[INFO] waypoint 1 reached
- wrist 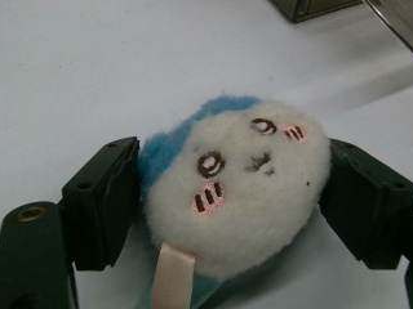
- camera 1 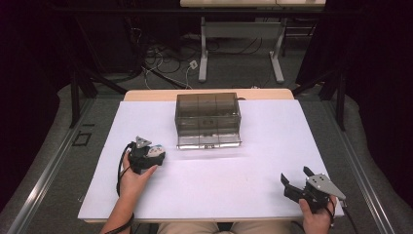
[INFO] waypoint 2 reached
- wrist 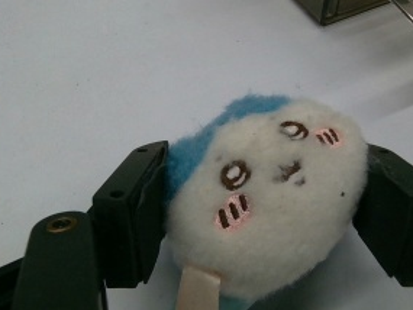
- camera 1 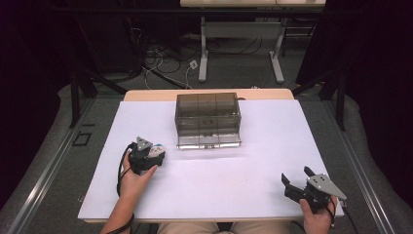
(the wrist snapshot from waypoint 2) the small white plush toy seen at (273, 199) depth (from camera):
2.9 in.
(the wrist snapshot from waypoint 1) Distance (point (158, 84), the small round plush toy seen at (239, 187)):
3.1 in.
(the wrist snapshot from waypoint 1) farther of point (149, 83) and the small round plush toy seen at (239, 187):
Point (149, 83).
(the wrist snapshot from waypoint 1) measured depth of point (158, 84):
5.4 in.
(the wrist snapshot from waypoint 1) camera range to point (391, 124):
4.9 in.
